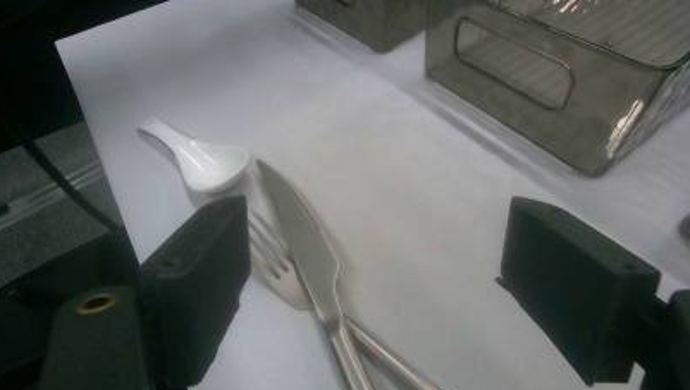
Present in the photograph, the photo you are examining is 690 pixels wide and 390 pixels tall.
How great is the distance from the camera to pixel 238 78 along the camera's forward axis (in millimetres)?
329

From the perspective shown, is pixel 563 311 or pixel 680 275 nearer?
pixel 563 311

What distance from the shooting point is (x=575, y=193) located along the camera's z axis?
0.720ft

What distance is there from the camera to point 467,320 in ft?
0.599

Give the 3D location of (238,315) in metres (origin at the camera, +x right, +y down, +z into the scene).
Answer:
(-0.056, 0.063, 0.196)

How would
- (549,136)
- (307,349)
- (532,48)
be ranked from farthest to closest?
(549,136) > (532,48) > (307,349)

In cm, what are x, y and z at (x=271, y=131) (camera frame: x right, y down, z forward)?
(-5.6, -4.8, 28.2)

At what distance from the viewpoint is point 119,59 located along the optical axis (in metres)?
0.371

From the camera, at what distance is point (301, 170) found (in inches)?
10.02

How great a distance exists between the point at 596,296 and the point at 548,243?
0.049ft

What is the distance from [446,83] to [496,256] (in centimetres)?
14.4

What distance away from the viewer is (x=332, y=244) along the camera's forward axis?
216mm

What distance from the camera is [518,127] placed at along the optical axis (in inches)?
9.69

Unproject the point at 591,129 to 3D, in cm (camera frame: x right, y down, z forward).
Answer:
(13.3, -3.5, 20.2)

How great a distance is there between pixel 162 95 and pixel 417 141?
22.7 cm

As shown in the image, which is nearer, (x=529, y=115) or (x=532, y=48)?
(x=532, y=48)

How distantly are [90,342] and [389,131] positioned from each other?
235 millimetres

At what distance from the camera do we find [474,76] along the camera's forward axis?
255 millimetres

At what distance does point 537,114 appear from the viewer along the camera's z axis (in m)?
0.226

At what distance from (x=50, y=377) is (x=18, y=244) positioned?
1.310 metres

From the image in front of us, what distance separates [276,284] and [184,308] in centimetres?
14.1

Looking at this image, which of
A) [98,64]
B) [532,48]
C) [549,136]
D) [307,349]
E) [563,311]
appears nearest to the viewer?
[563,311]
